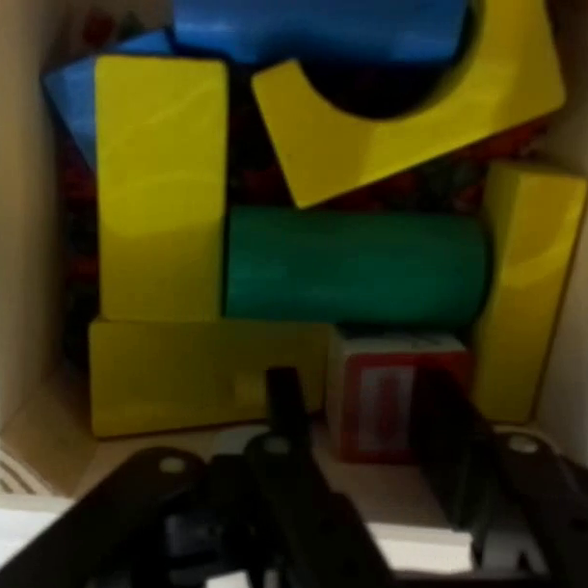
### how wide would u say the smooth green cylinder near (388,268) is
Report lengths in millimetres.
25 millimetres

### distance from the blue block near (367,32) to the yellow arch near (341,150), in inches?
Looks like 0.9 inches.

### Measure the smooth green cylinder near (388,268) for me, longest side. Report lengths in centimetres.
Maybe 6.0 centimetres.

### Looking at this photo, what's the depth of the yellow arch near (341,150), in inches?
The camera is 5.9 inches from the yellow arch near (341,150).

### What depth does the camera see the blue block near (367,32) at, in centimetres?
About 14.5 centimetres.

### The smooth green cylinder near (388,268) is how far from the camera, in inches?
Maybe 6.4 inches.

